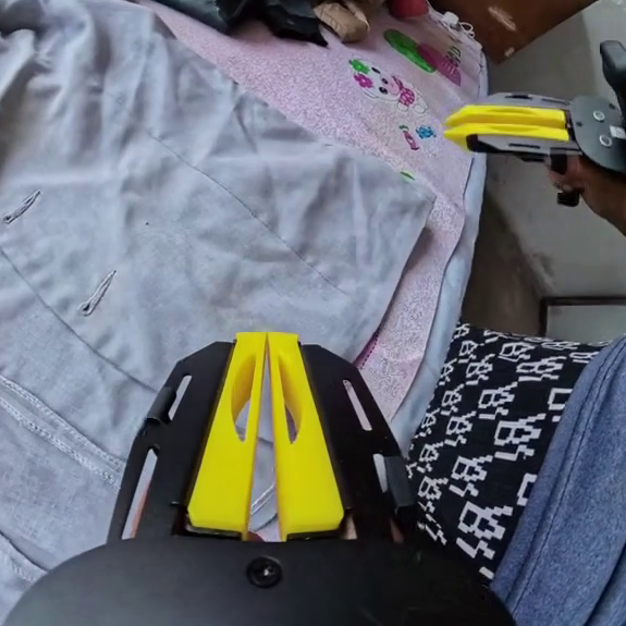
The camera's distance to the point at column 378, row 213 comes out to 0.286 metres.
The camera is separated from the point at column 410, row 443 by 0.289 metres.
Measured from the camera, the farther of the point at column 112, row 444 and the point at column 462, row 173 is the point at column 462, row 173.
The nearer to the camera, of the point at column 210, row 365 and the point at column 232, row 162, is the point at column 210, row 365.
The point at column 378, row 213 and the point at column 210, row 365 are 0.241 metres apart.
